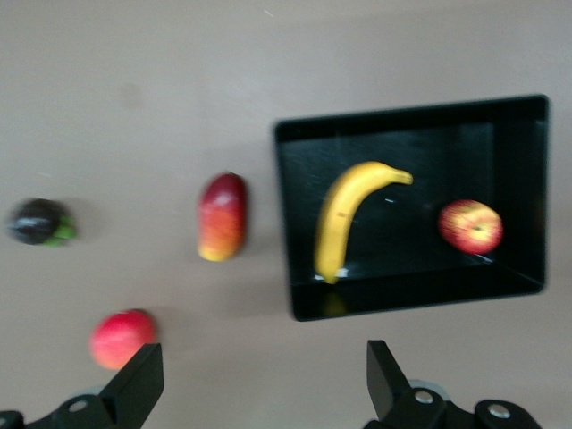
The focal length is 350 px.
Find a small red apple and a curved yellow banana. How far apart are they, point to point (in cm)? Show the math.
Small red apple: pixel (469, 225), depth ≈ 44.6 cm
Curved yellow banana: pixel (366, 178), depth ≈ 46.0 cm
Offset across the image ≈ 14.5 cm
Depth offset = 46.0 - 44.6 = 1.4 cm
Distance = √(offset across the image² + depth offset²) = √(14.5² + 1.4²) = 14.6 cm
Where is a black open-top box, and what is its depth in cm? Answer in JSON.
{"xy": [479, 151], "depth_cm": 49.4}
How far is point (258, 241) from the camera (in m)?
0.506
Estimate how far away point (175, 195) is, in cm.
48.9
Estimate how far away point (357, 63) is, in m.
0.470
